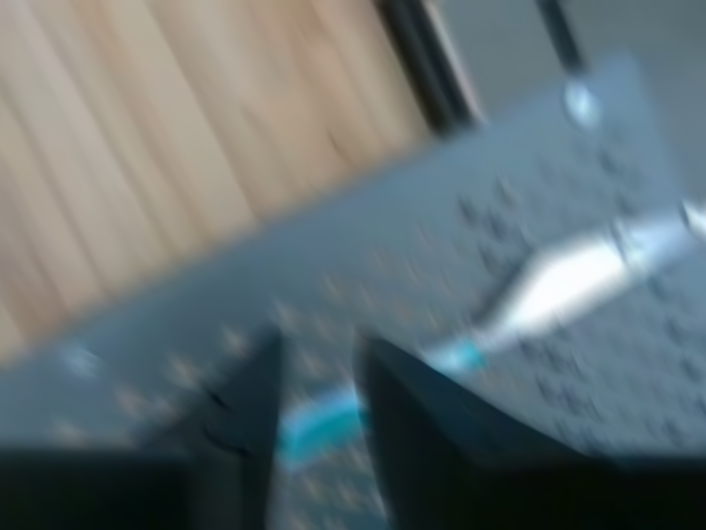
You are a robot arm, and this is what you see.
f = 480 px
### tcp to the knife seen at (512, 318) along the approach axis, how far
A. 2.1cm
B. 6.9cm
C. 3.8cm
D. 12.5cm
C. 3.8cm

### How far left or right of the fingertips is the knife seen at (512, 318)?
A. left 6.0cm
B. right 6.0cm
B. right 6.0cm

